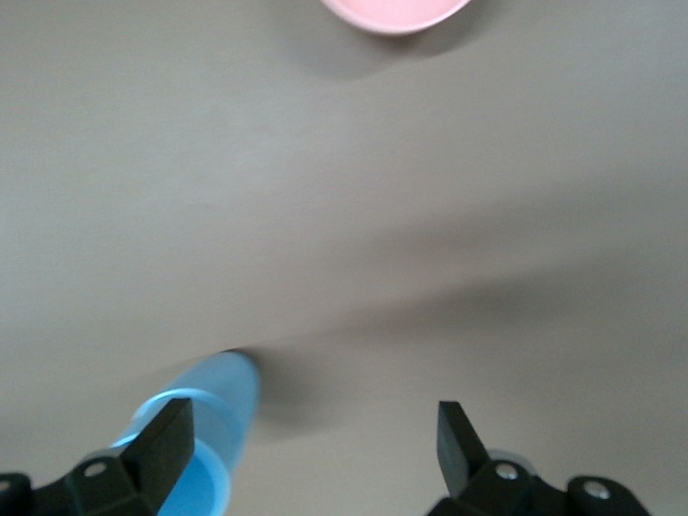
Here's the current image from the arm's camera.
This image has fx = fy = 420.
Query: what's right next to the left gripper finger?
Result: A light blue object is right next to the left finger.
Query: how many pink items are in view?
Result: There is one pink item, partly cut off at the top edge.
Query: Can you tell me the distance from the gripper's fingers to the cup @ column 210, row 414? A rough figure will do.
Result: 5 inches
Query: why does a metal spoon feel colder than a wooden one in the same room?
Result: Metal conducts heat away from your hand faster than wood does.
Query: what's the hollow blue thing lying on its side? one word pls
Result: Cup
